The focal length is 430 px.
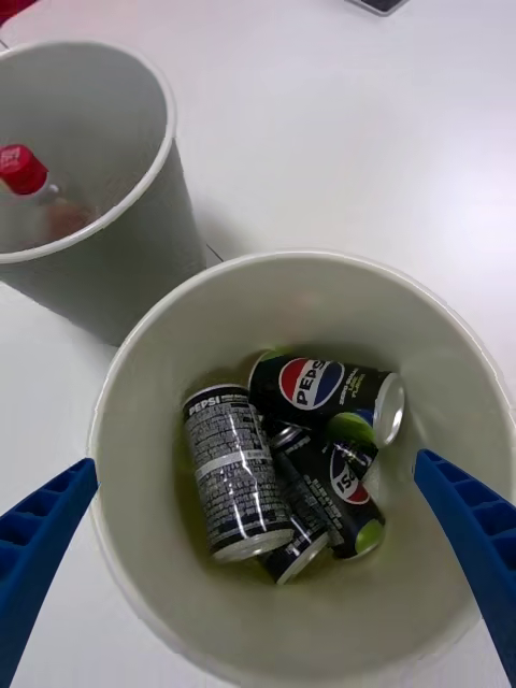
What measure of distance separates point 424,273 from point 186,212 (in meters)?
0.270

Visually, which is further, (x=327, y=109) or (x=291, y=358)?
(x=327, y=109)

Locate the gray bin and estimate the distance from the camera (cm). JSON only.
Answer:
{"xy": [129, 247], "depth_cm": 30.7}

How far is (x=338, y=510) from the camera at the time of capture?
0.330 meters

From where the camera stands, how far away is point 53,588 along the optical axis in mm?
392

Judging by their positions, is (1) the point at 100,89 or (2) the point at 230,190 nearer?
(1) the point at 100,89

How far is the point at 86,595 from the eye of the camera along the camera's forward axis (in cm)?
38.9

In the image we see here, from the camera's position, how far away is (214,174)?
0.558m

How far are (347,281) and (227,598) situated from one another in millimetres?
194

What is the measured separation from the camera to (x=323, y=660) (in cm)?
18.5

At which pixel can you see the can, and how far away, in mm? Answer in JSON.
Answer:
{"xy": [232, 461], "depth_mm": 267}

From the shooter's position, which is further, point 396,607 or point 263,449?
point 263,449

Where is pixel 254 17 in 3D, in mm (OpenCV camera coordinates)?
(1, -536, 677)

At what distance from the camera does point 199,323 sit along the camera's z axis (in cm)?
27.1

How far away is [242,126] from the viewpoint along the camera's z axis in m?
0.586

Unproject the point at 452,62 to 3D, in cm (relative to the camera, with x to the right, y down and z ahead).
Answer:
(27.9, -40.0, 58.6)

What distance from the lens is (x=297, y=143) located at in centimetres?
56.3

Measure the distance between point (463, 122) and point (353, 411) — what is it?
1.567ft

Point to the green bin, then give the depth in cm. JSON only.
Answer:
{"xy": [450, 356], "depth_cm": 22.9}

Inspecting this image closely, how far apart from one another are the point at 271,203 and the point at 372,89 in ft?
0.782
